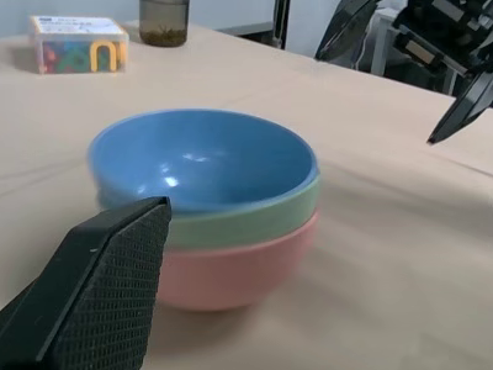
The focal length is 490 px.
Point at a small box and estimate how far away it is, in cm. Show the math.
Location: (78, 43)
Edges: (35, 44), (127, 44)
Size in the image = 127 − 35 = 92 px
Actual size ≈ 11.5 cm
Depth = focal length × actual size ÷ size in the image = 490 × 11.5 ÷ 92 = 61.2 cm
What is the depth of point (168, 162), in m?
0.334
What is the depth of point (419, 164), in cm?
52.5
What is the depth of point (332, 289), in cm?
32.8
